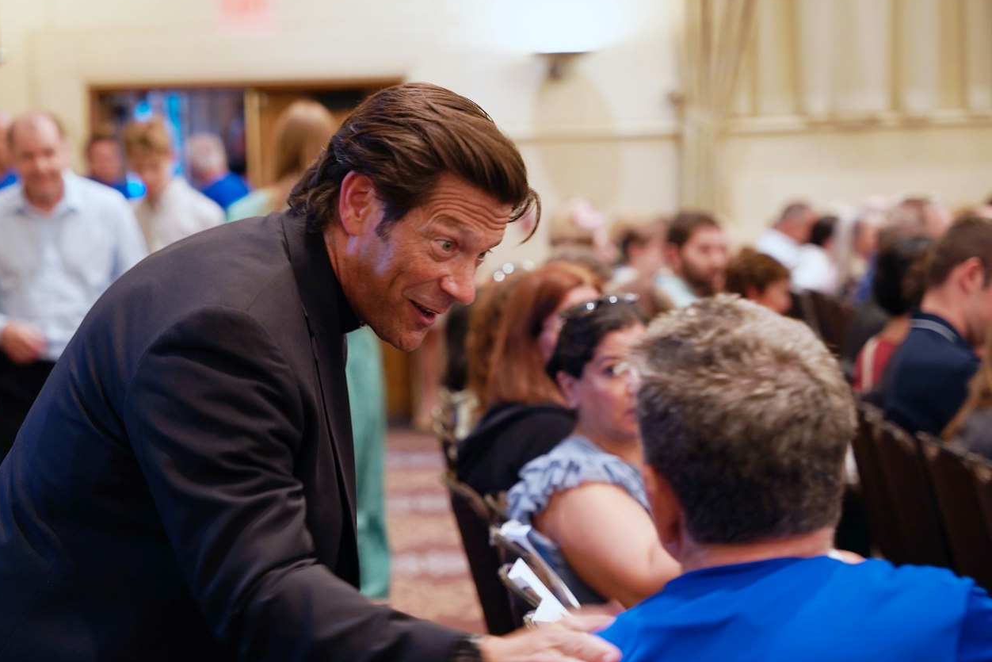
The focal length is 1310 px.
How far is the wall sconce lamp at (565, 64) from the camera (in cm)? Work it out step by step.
Endpoints: (537, 55), (588, 53)
Actual size ≈ 36.0 cm
Size in the image = √((588 - 537)² + (55 - 53)²) = 51 px
Distance = focal length · actual size / size in the image = 1310 · 36.0 / 51 = 924.7 cm
